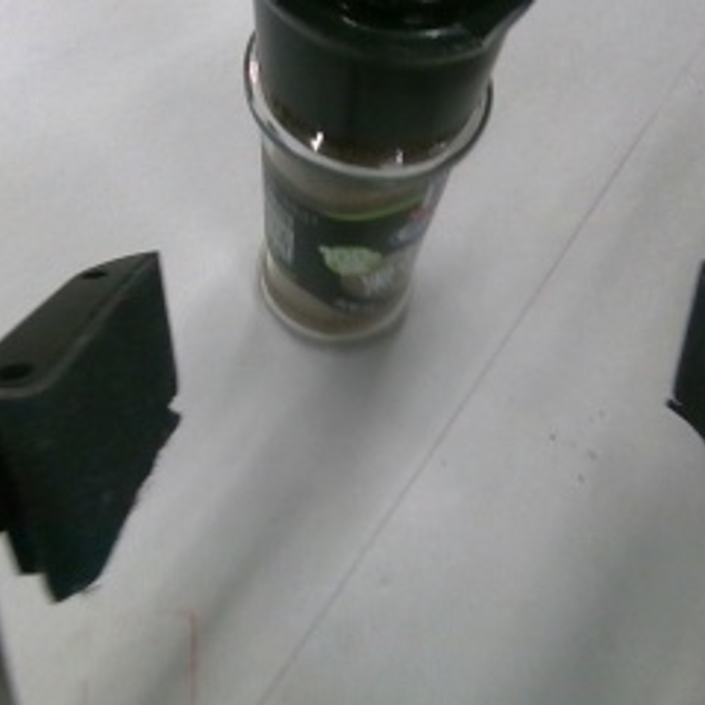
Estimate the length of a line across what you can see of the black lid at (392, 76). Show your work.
Physical span ≈ 3.4 cm
Opposite edges: (262, 76), (489, 76)
Span in the image = 489 - 262 = 227 px
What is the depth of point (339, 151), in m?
0.103
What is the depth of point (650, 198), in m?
0.209
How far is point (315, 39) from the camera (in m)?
0.083
